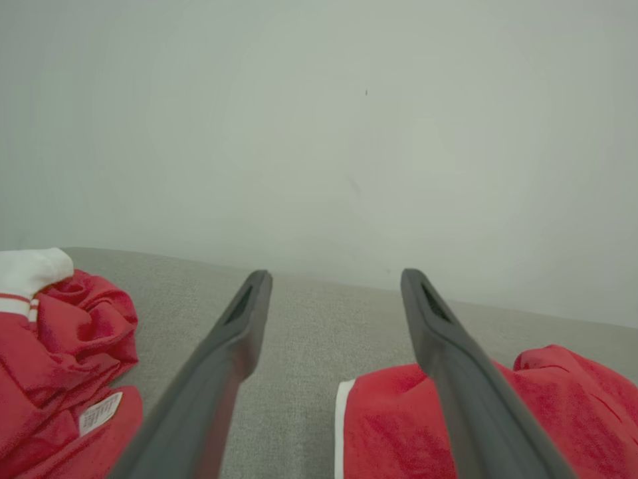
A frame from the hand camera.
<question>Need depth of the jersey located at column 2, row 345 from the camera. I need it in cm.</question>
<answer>roughly 15.6 cm</answer>
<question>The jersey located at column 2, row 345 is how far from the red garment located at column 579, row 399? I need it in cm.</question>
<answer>roughly 29.0 cm</answer>
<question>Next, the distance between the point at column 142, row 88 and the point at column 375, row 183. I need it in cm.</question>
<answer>roughly 41.4 cm</answer>
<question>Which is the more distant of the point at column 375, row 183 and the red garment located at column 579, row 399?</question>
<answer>the point at column 375, row 183</answer>
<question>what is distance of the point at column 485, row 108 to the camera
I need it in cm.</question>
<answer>roughly 56.7 cm</answer>
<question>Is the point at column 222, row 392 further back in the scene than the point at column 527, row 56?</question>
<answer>no</answer>
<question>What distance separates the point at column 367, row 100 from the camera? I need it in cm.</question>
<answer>roughly 54.5 cm</answer>
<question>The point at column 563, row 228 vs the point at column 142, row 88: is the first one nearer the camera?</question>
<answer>no</answer>
